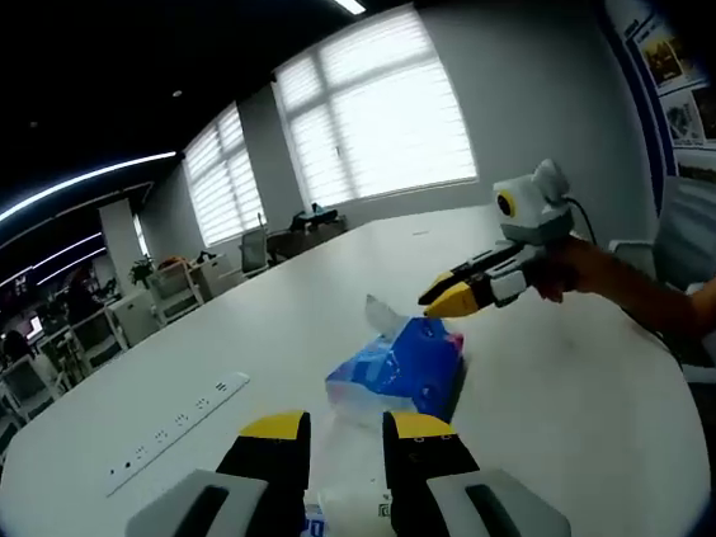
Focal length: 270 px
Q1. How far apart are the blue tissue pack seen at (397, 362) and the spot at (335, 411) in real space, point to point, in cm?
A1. 9.1 cm

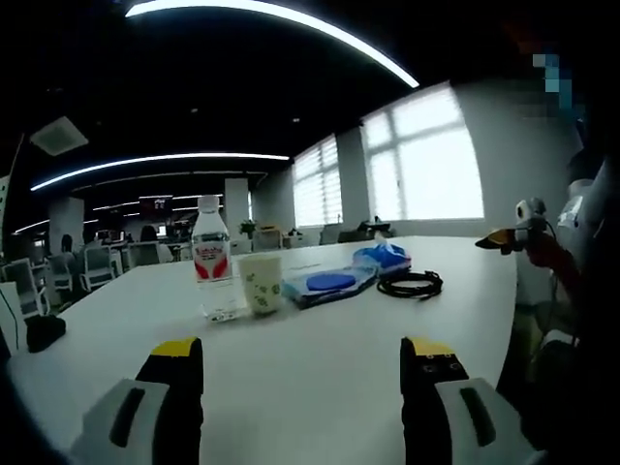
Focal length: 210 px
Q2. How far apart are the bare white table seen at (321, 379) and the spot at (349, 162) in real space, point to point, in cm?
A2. 364.3 cm

